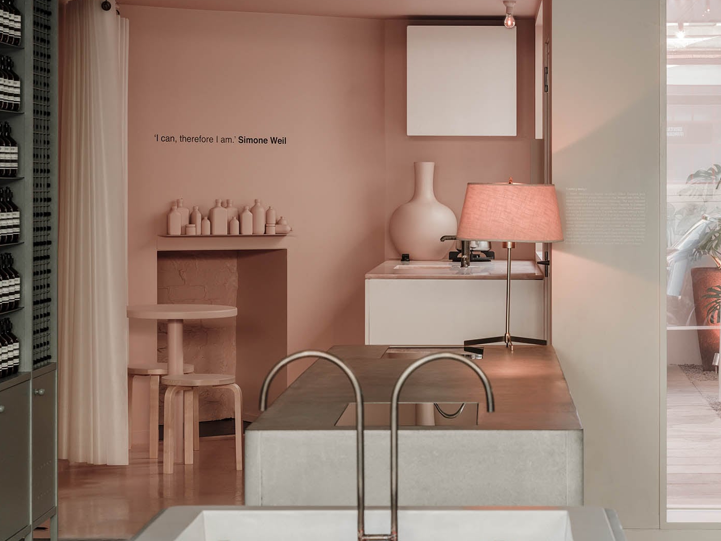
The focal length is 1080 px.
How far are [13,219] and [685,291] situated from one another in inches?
106

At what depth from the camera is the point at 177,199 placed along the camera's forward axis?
7.16 metres

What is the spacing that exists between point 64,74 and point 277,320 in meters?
2.28

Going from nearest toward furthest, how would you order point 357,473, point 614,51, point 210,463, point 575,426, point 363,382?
point 357,473 → point 575,426 → point 363,382 → point 614,51 → point 210,463

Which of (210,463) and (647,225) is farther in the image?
(210,463)

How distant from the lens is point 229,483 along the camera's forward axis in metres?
5.77

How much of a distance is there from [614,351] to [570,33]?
1314 millimetres

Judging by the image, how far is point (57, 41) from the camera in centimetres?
438

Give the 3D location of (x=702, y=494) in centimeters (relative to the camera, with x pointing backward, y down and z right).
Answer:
(-443, 93, 141)

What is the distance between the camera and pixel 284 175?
7335 millimetres

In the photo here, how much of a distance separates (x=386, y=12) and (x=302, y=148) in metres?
1.08

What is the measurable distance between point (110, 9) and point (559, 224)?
9.80 feet

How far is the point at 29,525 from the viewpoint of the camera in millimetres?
4196

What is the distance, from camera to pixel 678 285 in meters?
4.42

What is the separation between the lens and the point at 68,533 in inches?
186

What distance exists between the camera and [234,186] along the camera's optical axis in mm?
7275

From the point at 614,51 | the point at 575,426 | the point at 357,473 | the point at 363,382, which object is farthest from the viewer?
the point at 614,51

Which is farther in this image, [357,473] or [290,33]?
[290,33]

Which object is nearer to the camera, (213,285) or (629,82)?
(629,82)

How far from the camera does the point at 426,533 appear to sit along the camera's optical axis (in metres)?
1.94

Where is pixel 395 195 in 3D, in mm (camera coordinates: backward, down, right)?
(-7543, -527, 246)

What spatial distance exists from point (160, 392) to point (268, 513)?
17.7 feet

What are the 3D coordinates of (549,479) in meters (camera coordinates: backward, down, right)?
(-2.84, 0.55, 0.50)
